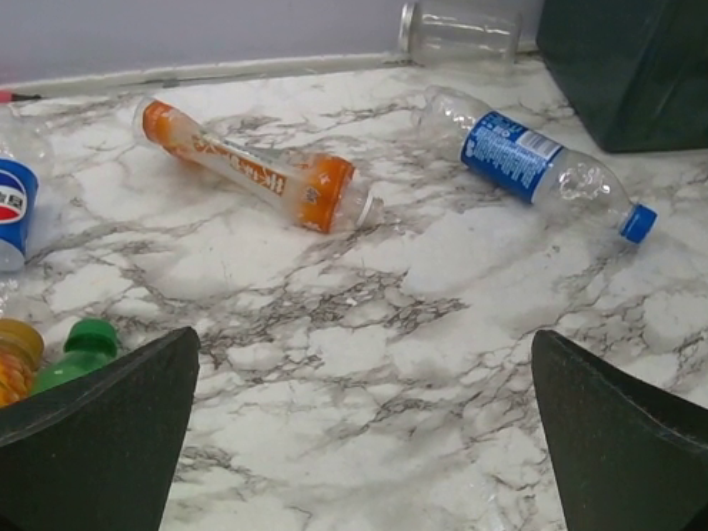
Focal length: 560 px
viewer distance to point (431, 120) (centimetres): 52.5
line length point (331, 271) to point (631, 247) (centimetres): 26.3
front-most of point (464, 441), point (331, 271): point (464, 441)
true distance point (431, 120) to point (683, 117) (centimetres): 24.0
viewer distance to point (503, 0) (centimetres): 63.4
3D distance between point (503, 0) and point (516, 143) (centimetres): 25.6
